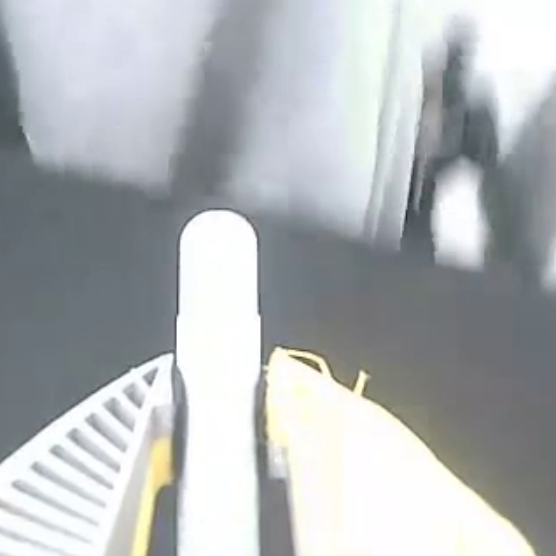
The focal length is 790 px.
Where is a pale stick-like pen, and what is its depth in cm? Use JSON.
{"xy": [221, 317], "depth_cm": 13.3}
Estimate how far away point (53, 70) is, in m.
0.557
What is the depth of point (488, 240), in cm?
130.2
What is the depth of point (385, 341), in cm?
37.1
